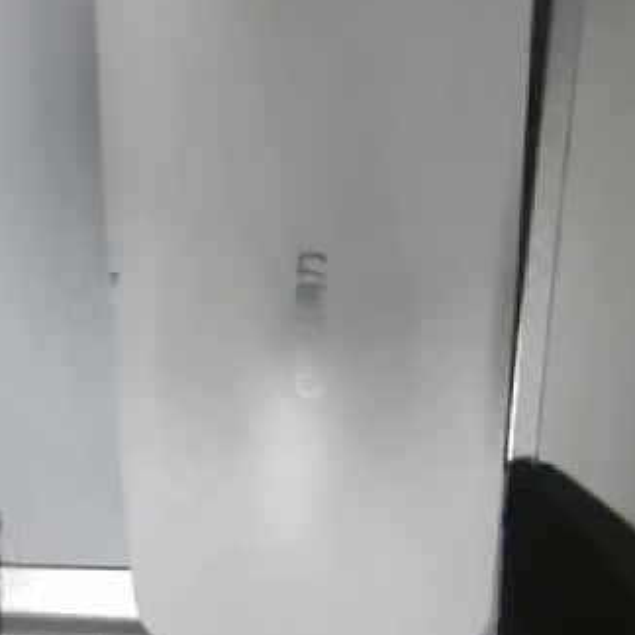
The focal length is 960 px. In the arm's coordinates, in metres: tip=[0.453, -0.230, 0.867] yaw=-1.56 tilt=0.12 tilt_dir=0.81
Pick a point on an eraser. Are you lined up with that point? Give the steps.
Eraser: pixel (308, 289)
Where the gripper would land: (262, 376)
Offset right in the picture ≈ 0.008 m
Offset up in the picture ≈ 0.015 m
Picture right, in the arm's axes = (cos(yaw), sin(yaw)) = (cos(-1.56), sin(-1.56)) = (0.011, -1.000)
Picture up, in the arm's axes = (-sin(yaw), cos(yaw)) = (1.000, 0.011)
Move = offset right * picture right + offset up * picture up = 0.008 * (0.011, -1.000) + 0.015 * (1.000, 0.011) = (0.015, -0.008) m
Target = tip + move = (0.453, -0.230) + (0.015, -0.008) = (0.468, -0.238) m
Length of the move = sqrt(0.015^2 + (-0.008)^2) = 0.017 m
Lined up (within 0.02 m)? 0.017 < 0.02, so yes
